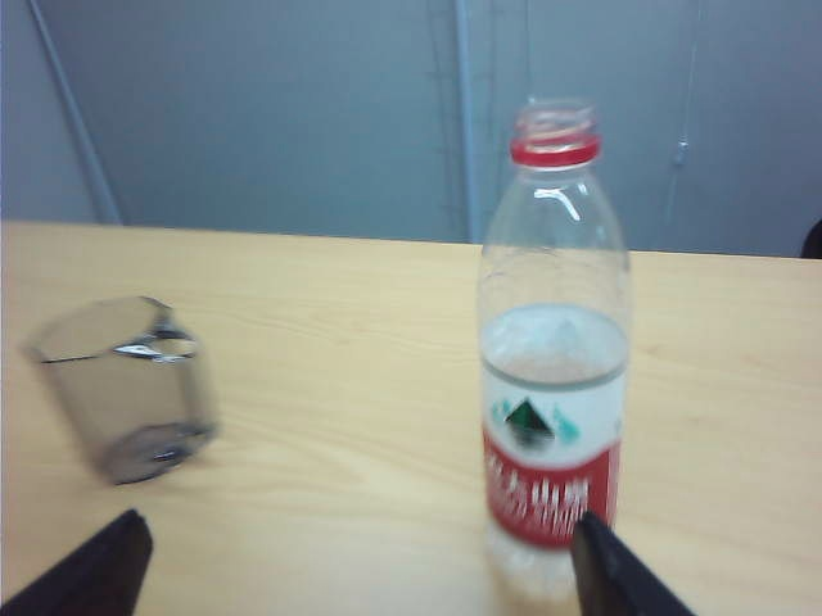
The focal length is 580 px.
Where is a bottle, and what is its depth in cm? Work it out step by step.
Position in the image: (555, 282)
Opposite edges: (480, 350), (628, 350)
Apparent span = 628 - 480 = 148 px
Actual span ≈ 5.9 cm
Distance = focal length * actual span / apparent span = 580 * 5.9 / 148 = 23.1 cm
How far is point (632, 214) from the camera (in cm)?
174.9
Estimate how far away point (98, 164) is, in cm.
236.2
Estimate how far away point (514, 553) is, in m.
0.282
